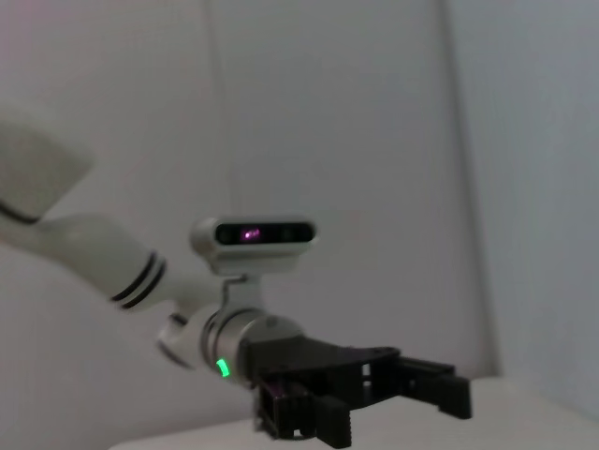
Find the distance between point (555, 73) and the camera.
Its depth is about 71.3 centimetres.

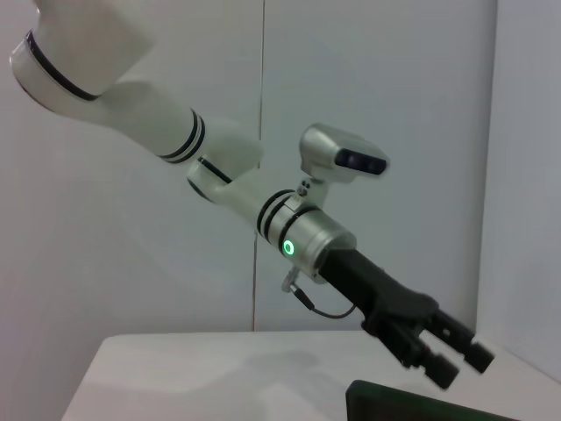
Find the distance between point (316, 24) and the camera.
Its depth is about 75.1 centimetres.

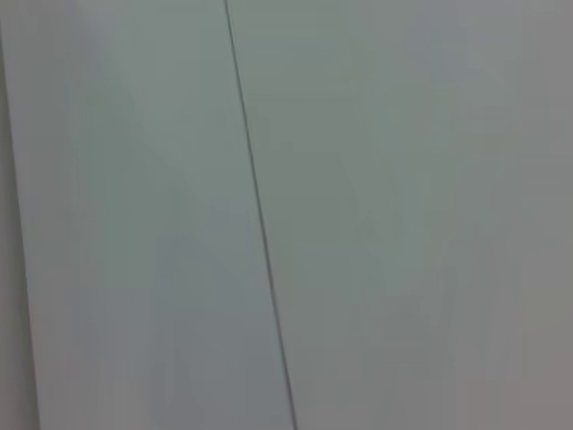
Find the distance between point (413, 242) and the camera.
Its depth is about 53.3 centimetres.

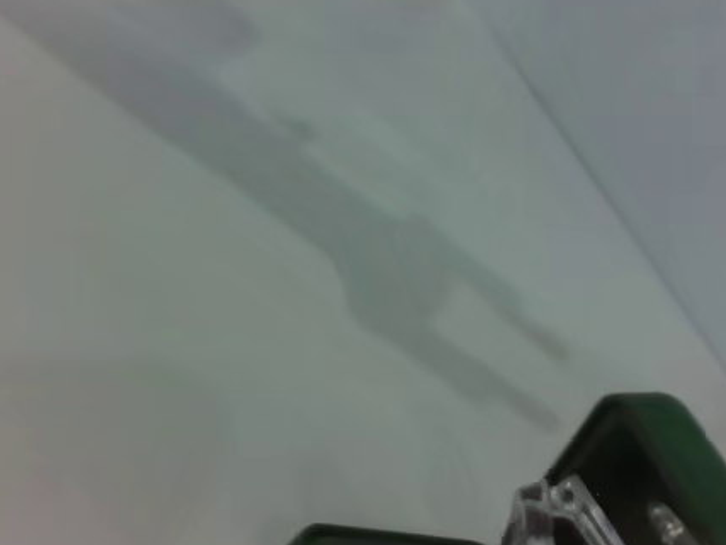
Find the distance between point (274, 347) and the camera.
Its depth is about 30.9 centimetres.

